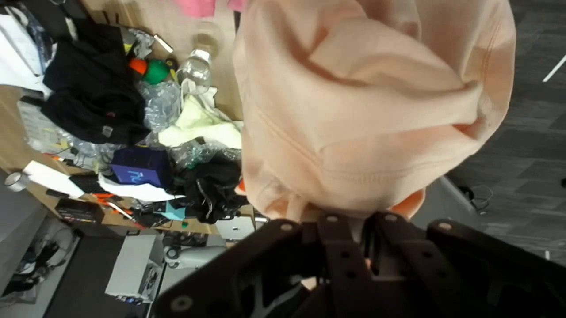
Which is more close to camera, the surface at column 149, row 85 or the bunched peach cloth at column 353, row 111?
The bunched peach cloth at column 353, row 111
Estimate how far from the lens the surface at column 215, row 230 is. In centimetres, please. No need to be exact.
193 centimetres
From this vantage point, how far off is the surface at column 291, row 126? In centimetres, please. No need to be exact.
14 centimetres
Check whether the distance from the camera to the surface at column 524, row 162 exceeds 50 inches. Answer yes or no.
Yes
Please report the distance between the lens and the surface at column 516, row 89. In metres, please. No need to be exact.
1.79 metres
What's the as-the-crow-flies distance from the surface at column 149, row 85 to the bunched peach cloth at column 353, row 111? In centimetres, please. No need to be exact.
98 centimetres
